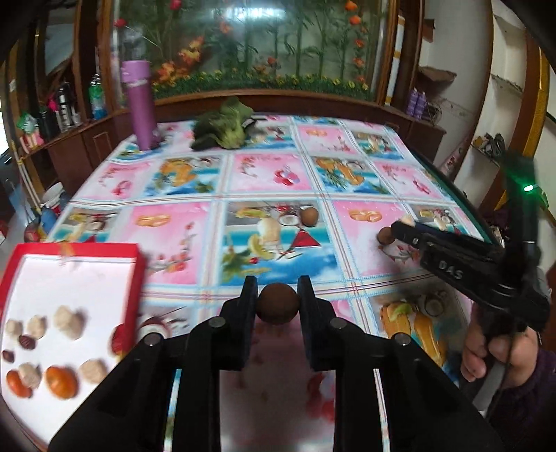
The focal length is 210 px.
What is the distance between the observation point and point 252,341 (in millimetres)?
158

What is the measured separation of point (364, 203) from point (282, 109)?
1.07 meters

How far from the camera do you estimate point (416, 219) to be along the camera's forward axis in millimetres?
286

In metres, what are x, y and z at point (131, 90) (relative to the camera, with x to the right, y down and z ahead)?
(-0.303, -0.293, 0.302)

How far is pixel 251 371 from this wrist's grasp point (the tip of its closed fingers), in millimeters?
79

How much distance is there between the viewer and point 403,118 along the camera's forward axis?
3.666ft

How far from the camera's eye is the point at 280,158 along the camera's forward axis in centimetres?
38.0

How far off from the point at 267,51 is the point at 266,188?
1173mm

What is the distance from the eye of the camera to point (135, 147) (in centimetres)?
41.5

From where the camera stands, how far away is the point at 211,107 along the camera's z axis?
41.29 inches

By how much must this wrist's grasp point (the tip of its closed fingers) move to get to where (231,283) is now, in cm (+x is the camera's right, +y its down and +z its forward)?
(-4.2, 1.7, 6.7)

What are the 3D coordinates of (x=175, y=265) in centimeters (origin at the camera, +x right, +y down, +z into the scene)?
(-10.6, 3.8, 20.5)

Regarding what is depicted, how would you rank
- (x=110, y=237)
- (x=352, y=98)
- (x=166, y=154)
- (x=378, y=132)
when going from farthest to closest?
(x=352, y=98) > (x=378, y=132) > (x=166, y=154) > (x=110, y=237)

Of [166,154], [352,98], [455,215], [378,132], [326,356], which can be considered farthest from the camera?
[352,98]

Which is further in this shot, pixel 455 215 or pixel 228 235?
pixel 455 215

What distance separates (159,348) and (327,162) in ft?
1.28

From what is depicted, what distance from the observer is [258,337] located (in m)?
0.16

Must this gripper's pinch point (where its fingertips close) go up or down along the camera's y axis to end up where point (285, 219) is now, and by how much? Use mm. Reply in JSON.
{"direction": "up", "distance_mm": 46}

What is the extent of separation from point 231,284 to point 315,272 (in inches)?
3.33

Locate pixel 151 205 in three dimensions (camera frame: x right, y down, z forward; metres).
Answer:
(-0.178, -0.034, 0.269)

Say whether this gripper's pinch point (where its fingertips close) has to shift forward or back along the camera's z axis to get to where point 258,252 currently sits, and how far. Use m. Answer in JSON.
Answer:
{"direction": "forward", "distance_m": 0.096}

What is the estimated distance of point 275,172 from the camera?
34.2cm

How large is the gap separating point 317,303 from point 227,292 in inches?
4.69

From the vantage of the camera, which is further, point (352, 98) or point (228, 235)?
point (352, 98)

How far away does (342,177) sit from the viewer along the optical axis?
1.141 feet

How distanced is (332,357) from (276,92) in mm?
1290

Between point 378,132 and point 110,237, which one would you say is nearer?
point 110,237
